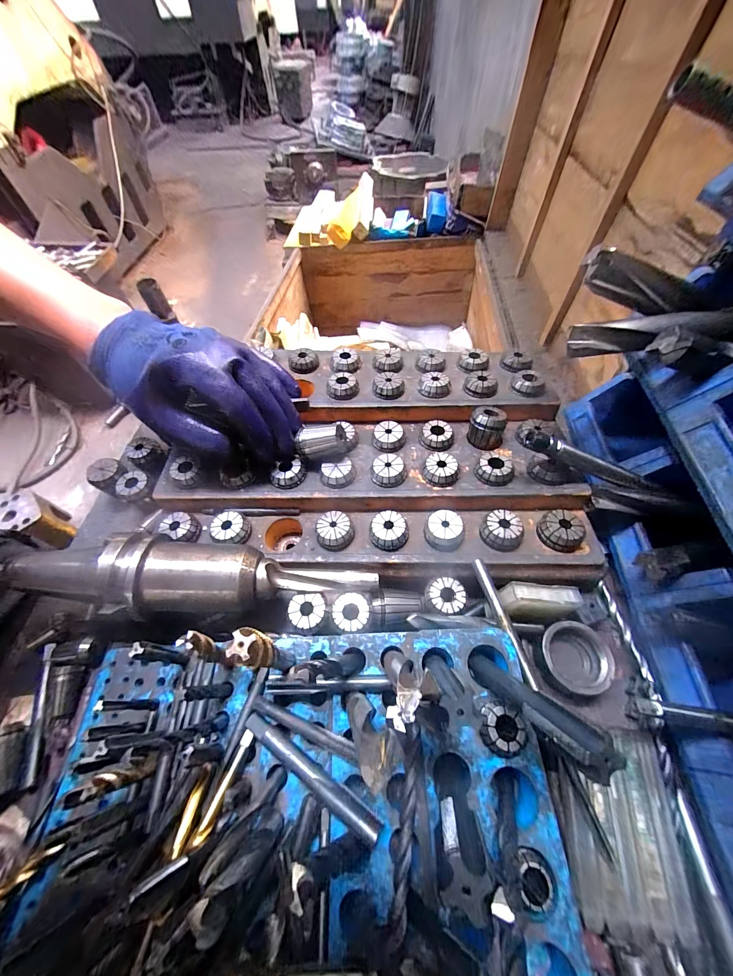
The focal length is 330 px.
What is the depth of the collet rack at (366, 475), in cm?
30.7
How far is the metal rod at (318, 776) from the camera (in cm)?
18.5
